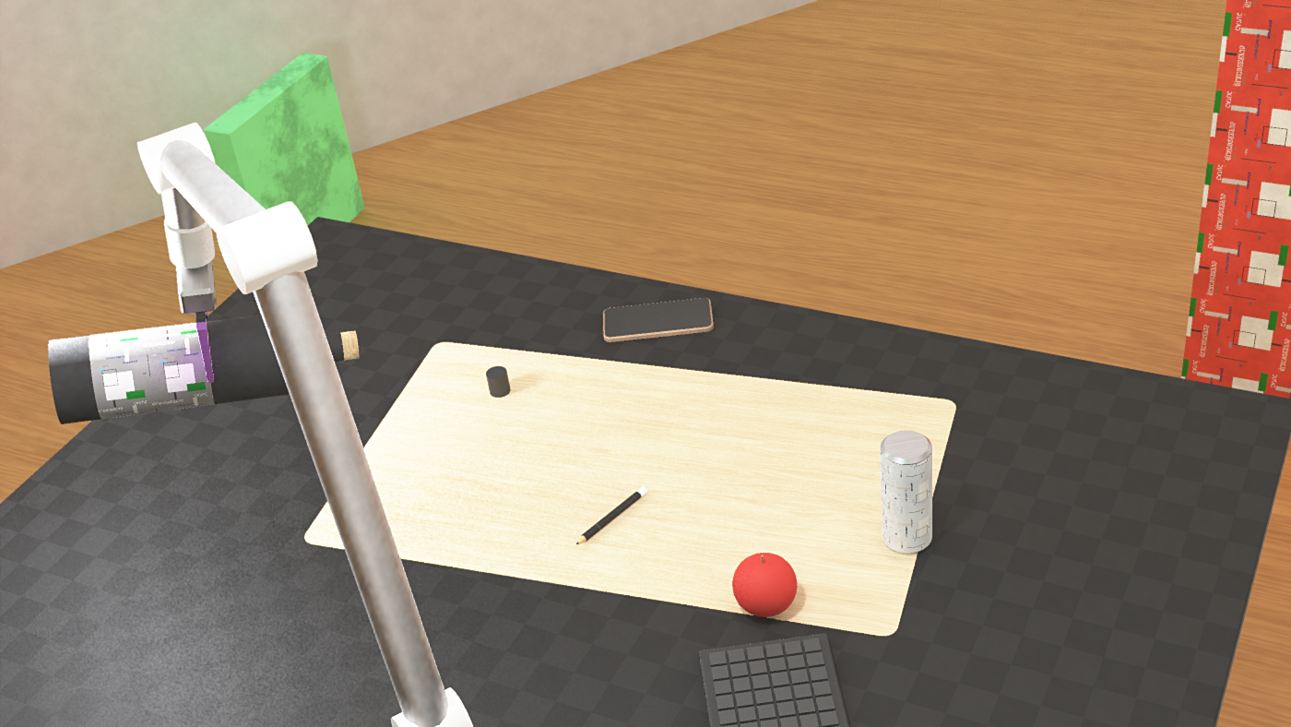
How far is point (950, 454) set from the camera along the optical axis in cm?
183.4

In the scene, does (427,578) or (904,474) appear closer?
(904,474)

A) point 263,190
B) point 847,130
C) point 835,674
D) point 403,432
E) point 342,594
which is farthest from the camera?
point 847,130

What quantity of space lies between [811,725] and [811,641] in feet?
0.349

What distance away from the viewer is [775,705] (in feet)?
5.095

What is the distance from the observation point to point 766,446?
1879 mm

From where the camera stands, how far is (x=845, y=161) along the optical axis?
152.99 inches

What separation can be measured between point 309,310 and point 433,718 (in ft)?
1.271

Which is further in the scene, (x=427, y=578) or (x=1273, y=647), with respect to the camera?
(x=1273, y=647)

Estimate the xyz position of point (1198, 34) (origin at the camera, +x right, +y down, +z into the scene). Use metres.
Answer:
(1.446, -0.860, 4.207)

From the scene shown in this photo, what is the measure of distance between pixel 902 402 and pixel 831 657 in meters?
0.421

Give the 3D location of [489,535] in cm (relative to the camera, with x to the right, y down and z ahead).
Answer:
(-17.6, 19.3, 180.7)

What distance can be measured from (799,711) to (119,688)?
0.711 metres

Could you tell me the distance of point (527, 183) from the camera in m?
3.966

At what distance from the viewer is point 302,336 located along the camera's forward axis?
1203mm

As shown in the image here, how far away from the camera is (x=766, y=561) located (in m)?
1.641

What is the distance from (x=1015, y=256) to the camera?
3.494 meters
